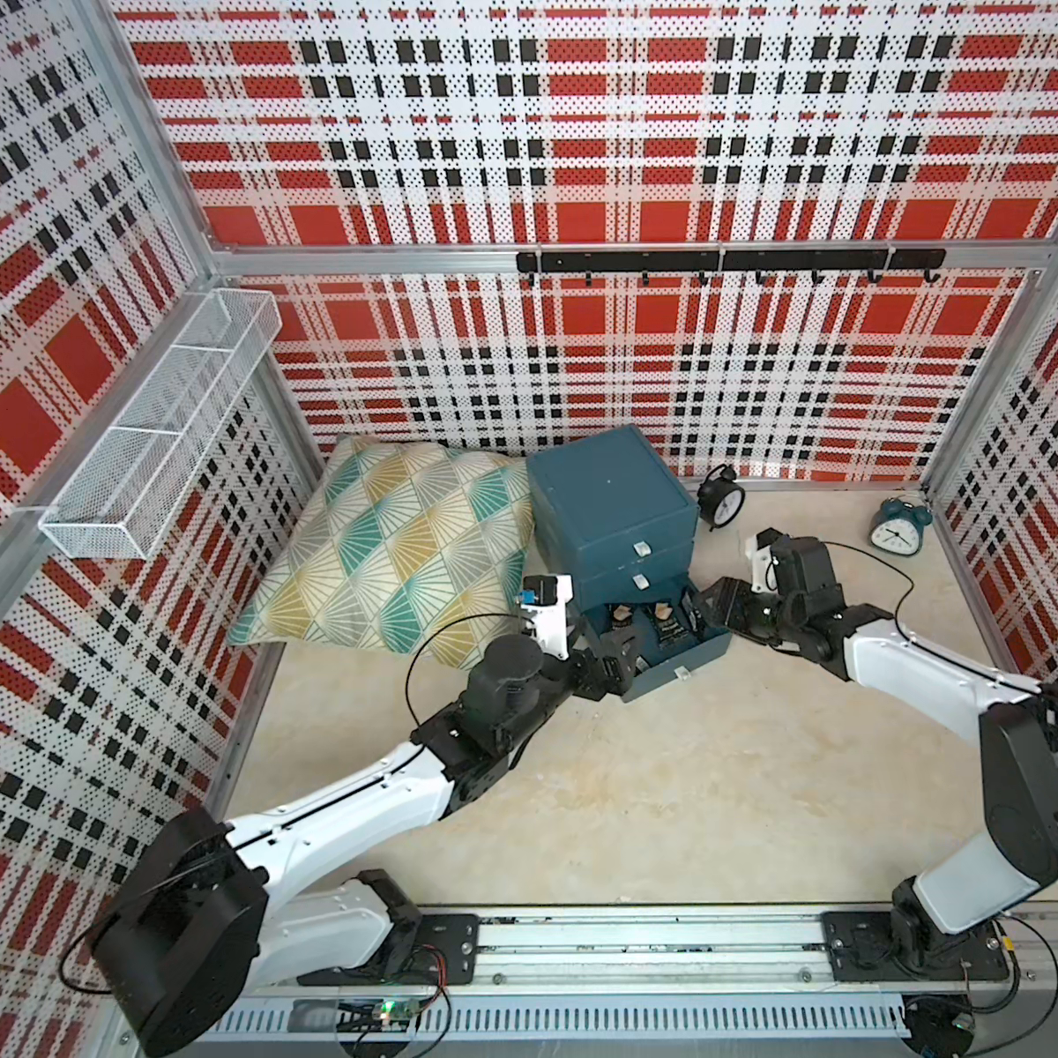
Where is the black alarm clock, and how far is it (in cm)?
(720, 497), 112.3 cm
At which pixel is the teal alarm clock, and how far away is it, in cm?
(898, 526), 109.2 cm
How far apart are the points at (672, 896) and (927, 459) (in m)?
0.92
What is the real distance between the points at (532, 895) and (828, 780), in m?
0.42
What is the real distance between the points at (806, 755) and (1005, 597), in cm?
47.0
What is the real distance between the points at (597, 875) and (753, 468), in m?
0.80
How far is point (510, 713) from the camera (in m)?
0.62
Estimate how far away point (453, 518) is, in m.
0.98
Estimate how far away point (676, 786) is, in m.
0.88
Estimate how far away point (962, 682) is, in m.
0.53
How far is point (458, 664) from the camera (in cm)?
90.6
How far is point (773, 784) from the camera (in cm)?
87.7
